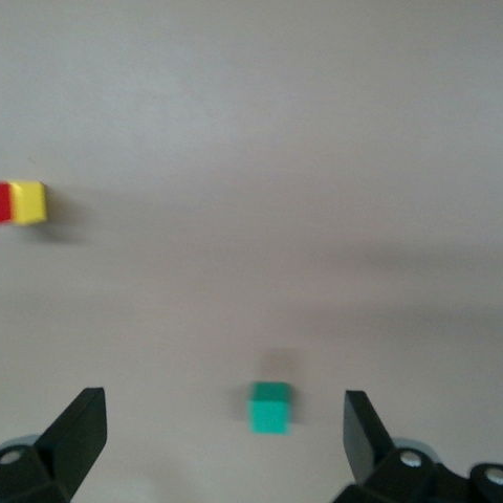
Question: Estimate depth: the green cube at (269, 408). (Unit: mm)
Answer: Roughly 501 mm from the viewpoint.

Question: Please check if the green cube at (269, 408)'s width goes beyond 20 mm. Answer yes or no.
Answer: yes

